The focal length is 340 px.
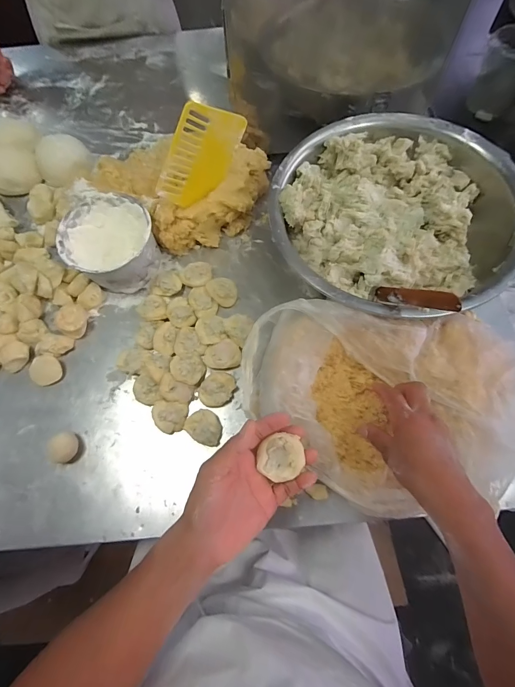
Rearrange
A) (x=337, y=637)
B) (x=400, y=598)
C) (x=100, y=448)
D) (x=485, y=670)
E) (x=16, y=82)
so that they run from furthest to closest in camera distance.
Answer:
(x=400, y=598), (x=16, y=82), (x=100, y=448), (x=337, y=637), (x=485, y=670)

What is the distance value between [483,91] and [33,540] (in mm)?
2592

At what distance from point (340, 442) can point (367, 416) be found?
5.2 cm

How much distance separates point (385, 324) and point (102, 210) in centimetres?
51.9

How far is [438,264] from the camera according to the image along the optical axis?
0.524 meters

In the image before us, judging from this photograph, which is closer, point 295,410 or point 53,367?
point 295,410

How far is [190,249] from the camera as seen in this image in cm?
65.2

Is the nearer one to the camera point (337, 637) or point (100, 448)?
point (337, 637)

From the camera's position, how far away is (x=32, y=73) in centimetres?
87.7

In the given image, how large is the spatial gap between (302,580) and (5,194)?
92.6 cm

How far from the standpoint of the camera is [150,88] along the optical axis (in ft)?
2.765

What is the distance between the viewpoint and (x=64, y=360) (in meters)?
0.593

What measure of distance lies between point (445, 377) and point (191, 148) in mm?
508

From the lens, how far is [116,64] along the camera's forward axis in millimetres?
874

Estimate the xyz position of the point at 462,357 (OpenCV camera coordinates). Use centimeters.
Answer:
(27.0, 1.9, 45.3)

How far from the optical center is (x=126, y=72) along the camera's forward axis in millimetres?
866

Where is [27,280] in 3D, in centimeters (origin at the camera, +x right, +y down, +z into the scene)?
(-40.9, -11.2, 61.0)

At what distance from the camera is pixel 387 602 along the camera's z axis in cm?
50.9

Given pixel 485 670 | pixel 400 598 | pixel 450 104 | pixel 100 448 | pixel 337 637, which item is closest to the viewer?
pixel 485 670

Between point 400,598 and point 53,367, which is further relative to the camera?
point 400,598

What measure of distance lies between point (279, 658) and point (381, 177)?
0.664m

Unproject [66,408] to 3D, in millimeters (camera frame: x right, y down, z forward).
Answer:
(-325, 112, 585)

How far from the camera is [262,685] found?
300 millimetres
